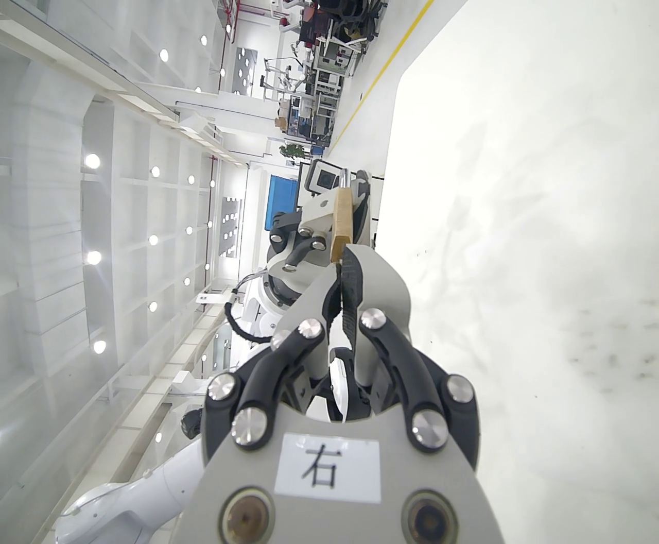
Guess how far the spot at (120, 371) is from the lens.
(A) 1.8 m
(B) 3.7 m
B
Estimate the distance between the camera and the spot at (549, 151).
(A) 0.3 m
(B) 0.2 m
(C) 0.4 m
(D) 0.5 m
B
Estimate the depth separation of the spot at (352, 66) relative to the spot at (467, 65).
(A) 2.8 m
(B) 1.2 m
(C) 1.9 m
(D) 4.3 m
D
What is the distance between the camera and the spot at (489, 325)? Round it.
0.2 m.
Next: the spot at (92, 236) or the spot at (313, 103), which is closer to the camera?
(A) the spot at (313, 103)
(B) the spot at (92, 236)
B
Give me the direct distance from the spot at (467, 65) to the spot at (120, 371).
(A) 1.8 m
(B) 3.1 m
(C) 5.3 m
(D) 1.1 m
C
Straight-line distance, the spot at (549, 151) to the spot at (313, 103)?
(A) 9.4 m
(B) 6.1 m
B
